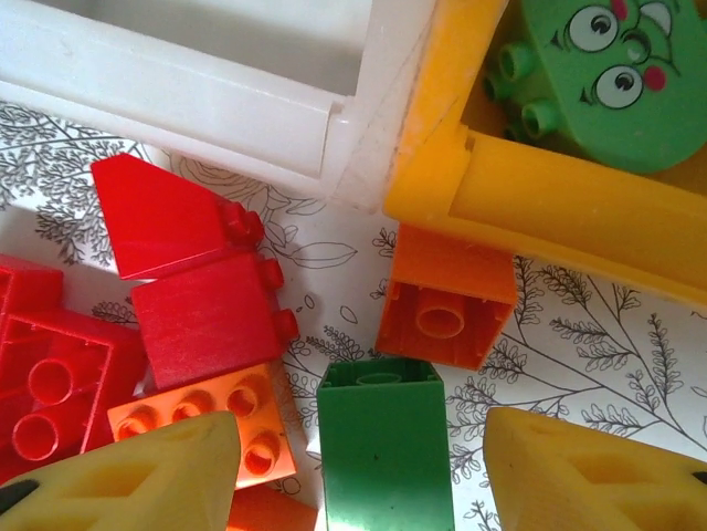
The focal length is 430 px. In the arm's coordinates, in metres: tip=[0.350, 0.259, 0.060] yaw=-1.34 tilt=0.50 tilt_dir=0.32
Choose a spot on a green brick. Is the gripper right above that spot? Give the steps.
Green brick: at (384, 443)
Spot straight below the gripper: (364, 414)
Gap right in the image ≈ 0.005 m
Gap up in the image ≈ -0.007 m
Image right, in the arm's axes = (cos(yaw), sin(yaw)) = (cos(-1.34), sin(-1.34)) = (0.229, -0.973)
Image up, in the arm's axes = (-sin(yaw), cos(yaw)) = (0.973, 0.229)
Move = gap right · image right + gap up · image up = 0.005 · (0.229, -0.973) + (-0.007) · (0.973, 0.229) = (-0.006, -0.006) m
Target = tip + move = (0.350, 0.259) + (-0.006, -0.006) = (0.344, 0.253) m
Length of the move = √((-0.006)² + (-0.006)²) = 0.008 m
Lined up (within 0.02 m)? 0.008 < 0.02, so yes
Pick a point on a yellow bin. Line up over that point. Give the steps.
Yellow bin: at (530, 188)
Spot straight below the gripper: (364, 414)
Gap right in the image ≈ 0.038 m
Gap up in the image ≈ 0.051 m
Image right, in the arm's axes = (cos(yaw), sin(yaw)) = (cos(-1.34), sin(-1.34)) = (0.229, -0.973)
Image up, in the arm's axes = (-sin(yaw), cos(yaw)) = (0.973, 0.229)
Move = gap right · image right + gap up · image up = 0.038 · (0.229, -0.973) + 0.051 · (0.973, 0.229) = (0.058, -0.025) m
Target = tip + move = (0.350, 0.259) + (0.058, -0.025) = (0.408, 0.234) m
Length of the move = √(0.058² + (-0.025)²) = 0.063 m
Lined up to begin with (within 0.02 m)? 0.063 ≥ 0.02, so no
